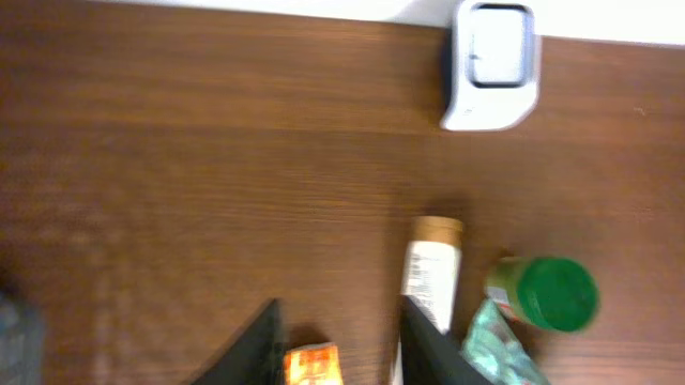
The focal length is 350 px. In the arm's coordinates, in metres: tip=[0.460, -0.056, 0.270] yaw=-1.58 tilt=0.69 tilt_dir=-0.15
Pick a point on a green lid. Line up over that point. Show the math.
Green lid: at (558, 289)
Going straight down, the gripper lands at: (310, 284)
Gap right in the image ~ 0.219 m
Gap up in the image ~ -0.001 m
Image right, in the arm's axes = (cos(yaw), sin(yaw)) = (cos(-1.58), sin(-1.58)) = (-0.009, -1.000)
Image up, in the arm's axes = (-sin(yaw), cos(yaw)) = (1.000, -0.009)
Move = gap right * image right + gap up * image up = 0.219 * (-0.009, -1.000) + (-0.001) * (1.000, -0.009) = (-0.003, -0.219) m
New position = tip + move = (0.460, -0.056) + (-0.003, -0.219) = (0.457, -0.275) m
Length of the move = sqrt((-0.003)**2 + (-0.219)**2) = 0.219 m
Lined up already (within 0.02 m)? 0.219 >= 0.02, so no
